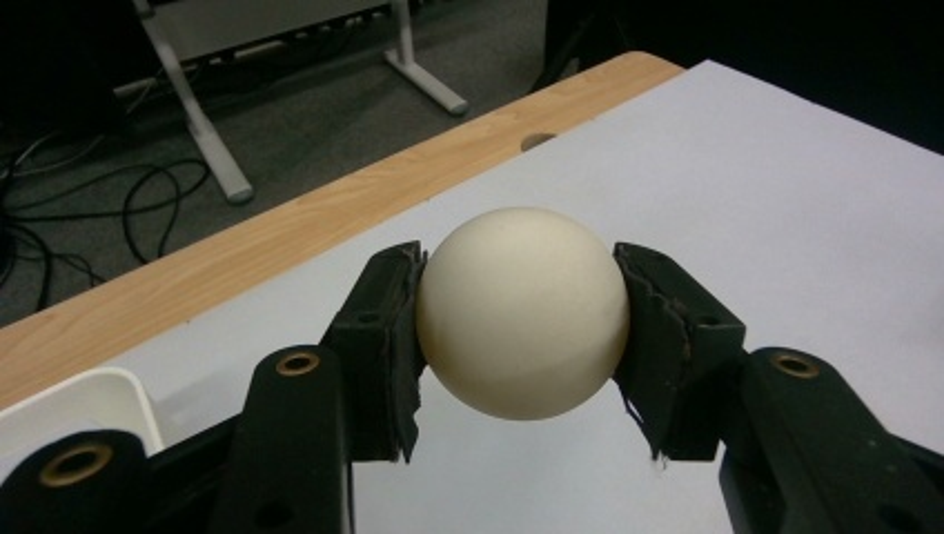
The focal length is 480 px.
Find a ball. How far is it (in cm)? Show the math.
Position in the image: (522, 301)
Edges: (417, 313), (628, 313)
Span in pixels = 628 - 417 = 211 px
Physical span ≈ 4.0 cm
Depth = focal length * physical span / span in pixels = 480 * 4.0 / 211 = 9.1 cm
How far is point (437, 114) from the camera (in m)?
1.621
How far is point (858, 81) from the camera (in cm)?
78.2
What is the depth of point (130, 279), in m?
0.378
